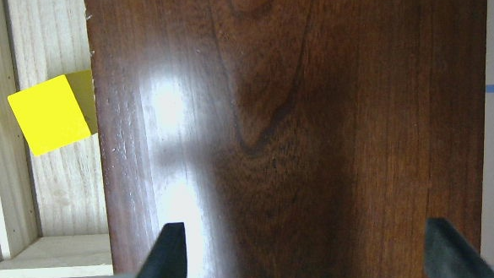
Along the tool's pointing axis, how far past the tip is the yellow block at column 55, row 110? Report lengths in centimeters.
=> Roughly 13.6cm ahead of the tips.
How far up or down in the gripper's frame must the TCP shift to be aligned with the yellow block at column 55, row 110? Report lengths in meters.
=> Shift 0.026m up.
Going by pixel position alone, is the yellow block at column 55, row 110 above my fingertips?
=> Yes.
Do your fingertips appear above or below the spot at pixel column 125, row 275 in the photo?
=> In the photo, the fingertips are above the spot at pixel column 125, row 275.
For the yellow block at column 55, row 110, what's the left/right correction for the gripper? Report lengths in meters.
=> Should be 0.177m left.
